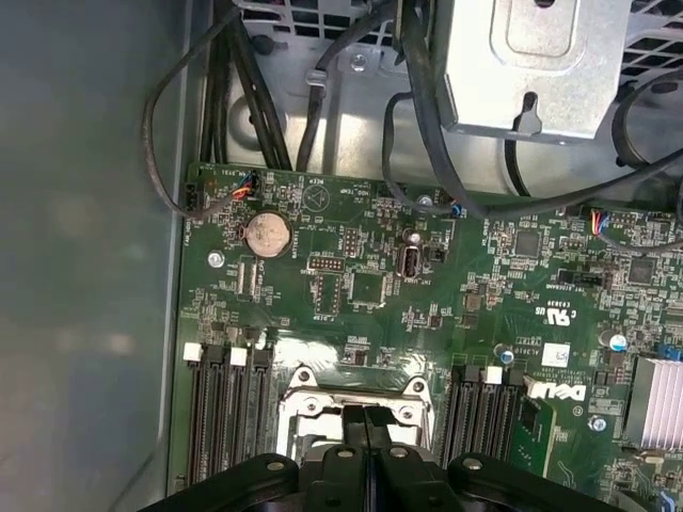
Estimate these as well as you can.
- how far is it the point at (502,480) to the point at (201,111)
Options: 9.5 centimeters | 19.8 centimeters
- 19.8 centimeters
- Could you estimate how much farther the point at (132,451) is from the camera than the point at (496,136)?
Options: 4.7 centimeters | 2.8 centimeters | 8.0 centimeters
- 4.7 centimeters
- quick check: the point at (621,477) or the point at (502,480) closer to cam?
Options: the point at (621,477) | the point at (502,480)
- the point at (502,480)
- Let me check the distance from the point at (621,477) to the point at (660,470).
Options: 1.0 centimeters | 7.6 centimeters | 2.0 centimeters | 3.9 centimeters
- 2.0 centimeters
- What's the camera depth reading for the point at (192,328)?
Options: 9.3 centimeters | 20.4 centimeters
- 20.4 centimeters
- Report the depth value at the point at (201,111).
Options: 20.8 centimeters | 10.6 centimeters | 5.4 centimeters | 2.7 centimeters
- 20.8 centimeters
- I'd like the distance from the camera to the point at (660,470).
Options: 5.3 centimeters | 21.7 centimeters | 2.6 centimeters | 10.7 centimeters
- 21.7 centimeters
